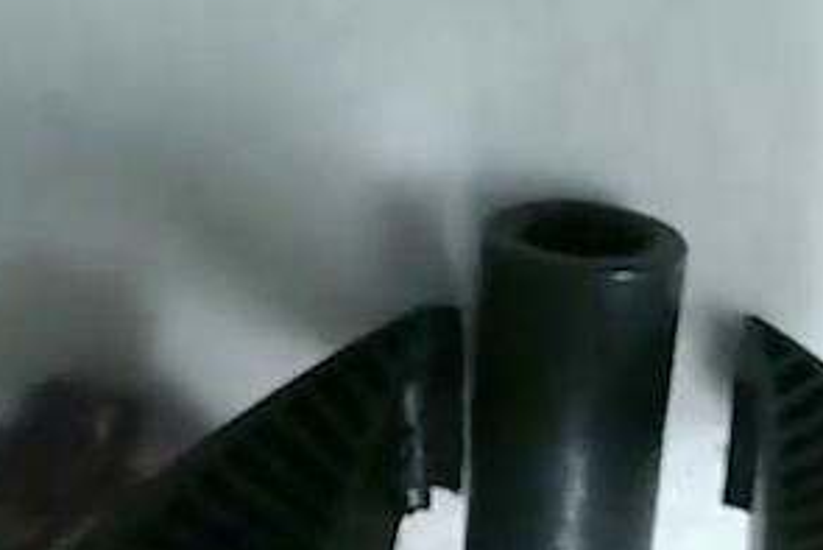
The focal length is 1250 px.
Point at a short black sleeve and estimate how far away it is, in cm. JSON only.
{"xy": [573, 316], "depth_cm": 9.9}
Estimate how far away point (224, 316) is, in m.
0.109
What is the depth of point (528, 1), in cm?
10.1
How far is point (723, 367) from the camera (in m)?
0.112
